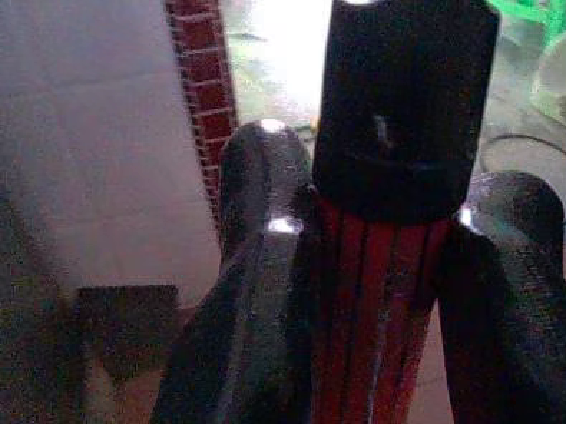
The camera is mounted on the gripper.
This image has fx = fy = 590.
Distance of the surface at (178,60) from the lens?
Looks like 83.5 centimeters.
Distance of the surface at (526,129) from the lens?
Looks like 147.9 centimeters.
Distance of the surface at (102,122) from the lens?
Looks like 87.6 centimeters.
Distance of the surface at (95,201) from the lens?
Looks like 95.4 centimeters.
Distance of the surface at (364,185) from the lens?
Looks like 7.8 centimeters.
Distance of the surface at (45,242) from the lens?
Looks like 98.1 centimeters.
